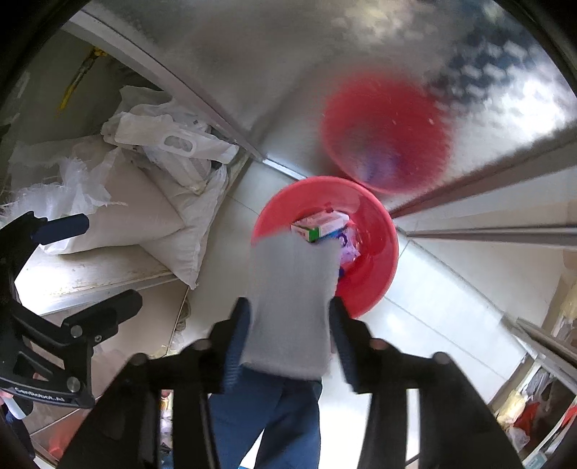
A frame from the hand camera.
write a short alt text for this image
black gripper over a red tub with small packages on a tiled floor, beside a shiny metal surface.
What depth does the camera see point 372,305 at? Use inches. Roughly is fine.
That's 11 inches.
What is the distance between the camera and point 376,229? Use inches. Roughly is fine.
It's roughly 14 inches from the lens.
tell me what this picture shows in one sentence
a fisheye view looking down past black gripper jaws at a red tub holding a few small packages on a pale tiled floor, with shiny metal above it and white bags to the left.
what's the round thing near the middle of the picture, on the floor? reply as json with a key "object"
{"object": "red plastic tub"}
